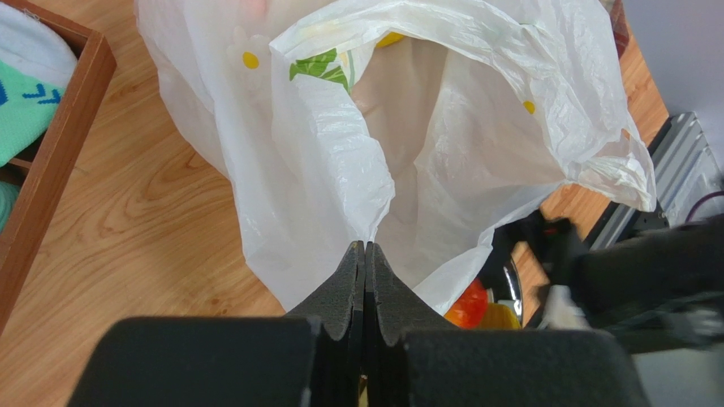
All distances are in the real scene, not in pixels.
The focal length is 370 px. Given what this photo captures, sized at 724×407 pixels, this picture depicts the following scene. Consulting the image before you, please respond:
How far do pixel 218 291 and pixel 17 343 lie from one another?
12.5 cm

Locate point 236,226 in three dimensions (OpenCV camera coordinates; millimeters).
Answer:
(-108, 16, 302)

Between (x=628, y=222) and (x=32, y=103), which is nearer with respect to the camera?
(x=32, y=103)

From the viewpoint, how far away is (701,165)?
0.647 m

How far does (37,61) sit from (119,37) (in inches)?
2.38

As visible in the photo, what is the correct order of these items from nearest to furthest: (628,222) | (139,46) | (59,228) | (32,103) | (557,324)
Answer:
(557,324)
(32,103)
(59,228)
(139,46)
(628,222)

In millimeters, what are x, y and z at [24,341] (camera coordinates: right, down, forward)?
(-227, 89, 241)

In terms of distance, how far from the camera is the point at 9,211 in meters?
0.210

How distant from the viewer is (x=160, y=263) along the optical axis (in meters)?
0.277

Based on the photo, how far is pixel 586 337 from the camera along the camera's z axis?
3.4cm

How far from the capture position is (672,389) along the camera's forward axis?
58.2cm

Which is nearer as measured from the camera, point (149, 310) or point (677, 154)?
point (149, 310)

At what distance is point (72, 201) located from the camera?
254mm

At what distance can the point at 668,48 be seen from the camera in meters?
0.591

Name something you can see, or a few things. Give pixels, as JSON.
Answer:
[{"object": "bag", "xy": [477, 144]}]

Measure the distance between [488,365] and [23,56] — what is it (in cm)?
31.0

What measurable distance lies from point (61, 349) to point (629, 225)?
2.208 ft

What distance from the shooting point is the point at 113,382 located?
0.031 meters
